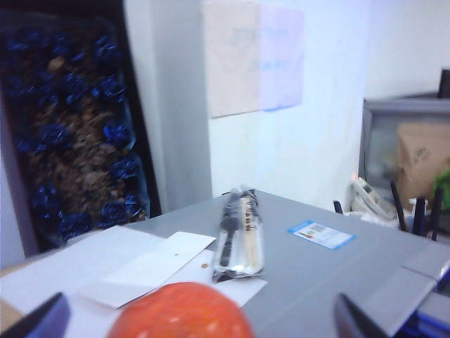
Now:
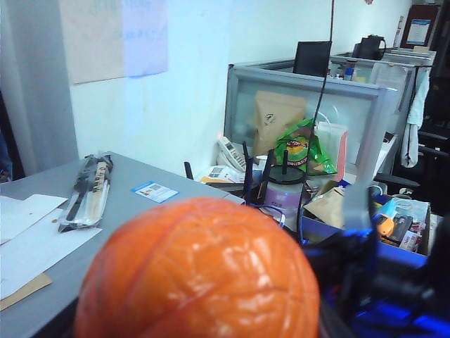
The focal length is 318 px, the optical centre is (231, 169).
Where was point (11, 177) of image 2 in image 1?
[148, 216]
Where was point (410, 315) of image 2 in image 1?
moved
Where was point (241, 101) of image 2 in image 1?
[376, 138]
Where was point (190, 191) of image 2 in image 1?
[369, 236]
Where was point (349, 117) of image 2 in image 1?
out of view
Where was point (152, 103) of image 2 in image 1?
[285, 138]
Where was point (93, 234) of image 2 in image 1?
[257, 288]
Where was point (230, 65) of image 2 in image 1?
[364, 99]
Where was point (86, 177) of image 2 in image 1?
[233, 212]
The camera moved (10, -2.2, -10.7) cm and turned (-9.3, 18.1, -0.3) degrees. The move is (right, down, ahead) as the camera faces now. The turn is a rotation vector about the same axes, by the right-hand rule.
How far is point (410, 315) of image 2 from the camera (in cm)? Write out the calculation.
Same point in image 1: it moved, so can't triangulate
Estimated depth ~ 29.8 cm
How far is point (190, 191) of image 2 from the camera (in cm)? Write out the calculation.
Same point in image 1: (369, 236)
Lens distortion: small
With the camera's turn undone = (369, 236) rotated by (9.3, -18.1, 0.3) degrees = (259, 180)
Shift in x = 259 - 190 = 69 px
Pixels from centre = 259 - 231 = 28 px
Depth = (focal length * move right - pixels from centre * move ahead) / shift = (318 * 10 - 28 * (-10.7)) / 69 = (3180 - (-299.6)) / 69 = 3479.6 / 69 = 50.4 cm
